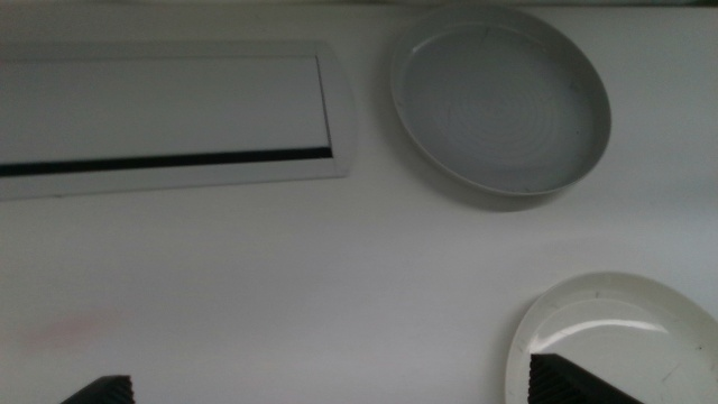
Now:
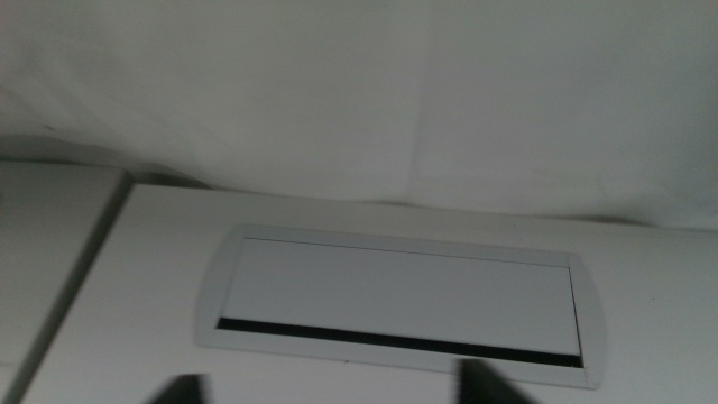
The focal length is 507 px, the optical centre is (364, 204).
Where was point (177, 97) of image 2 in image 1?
out of view
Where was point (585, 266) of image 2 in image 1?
[333, 55]
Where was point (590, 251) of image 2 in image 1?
[339, 39]
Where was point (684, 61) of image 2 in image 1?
out of view
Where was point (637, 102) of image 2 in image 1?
out of view
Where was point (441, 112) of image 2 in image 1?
out of view
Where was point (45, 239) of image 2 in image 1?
out of view
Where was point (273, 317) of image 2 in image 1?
out of view
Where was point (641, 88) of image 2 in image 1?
out of view
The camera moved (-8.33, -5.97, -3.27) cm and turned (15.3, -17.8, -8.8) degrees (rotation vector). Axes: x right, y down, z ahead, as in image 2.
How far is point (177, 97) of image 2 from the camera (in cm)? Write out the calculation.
Match in image 1: out of view, so can't triangulate
Estimated depth ~ 42.8 cm
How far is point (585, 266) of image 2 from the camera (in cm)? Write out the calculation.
Match in image 1: (333, 55)
Lens distortion: small
Without the rotation = (333, 55) rotated by (-15.3, 17.8, 8.8) degrees = (505, 202)
Parallax in x = 505 - 585 = -80 px
Pixels from centre = 505 - 364 = 141 px
Depth = (focal length * move right - pixels from centre * move ahead) / parallax = (507 * (-8.33) - 141 * (-3.27)) / (-80) = (-4223.31 - (-461.07)) / (-80) = -3762.24 / (-80) = 47.0 cm
